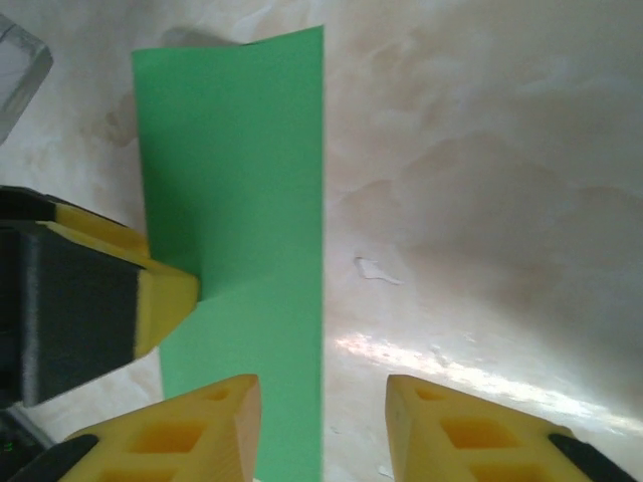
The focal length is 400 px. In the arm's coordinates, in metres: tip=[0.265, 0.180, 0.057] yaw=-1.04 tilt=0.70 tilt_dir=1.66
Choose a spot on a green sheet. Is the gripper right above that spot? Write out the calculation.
Green sheet: at (231, 123)
Where the gripper would land: (410, 332)
Gap right in the picture ≈ -0.080 m
Gap up in the picture ≈ 0.073 m
Picture right, in the arm's axes = (cos(yaw), sin(yaw)) = (cos(-1.04), sin(-1.04)) = (0.506, -0.862)
Picture up, in the arm's axes = (-sin(yaw), cos(yaw)) = (0.862, 0.506)
Move = gap right × picture right + gap up × picture up = -0.080 × (0.506, -0.862) + 0.073 × (0.862, 0.506) = (0.022, 0.106) m
Target = tip + move = (0.265, 0.180) + (0.022, 0.106) = (0.287, 0.286) m
Distance to move = √(0.022² + 0.106²) = 0.108 m
Lined up (within 0.02 m)? 0.108 ≥ 0.02, so no
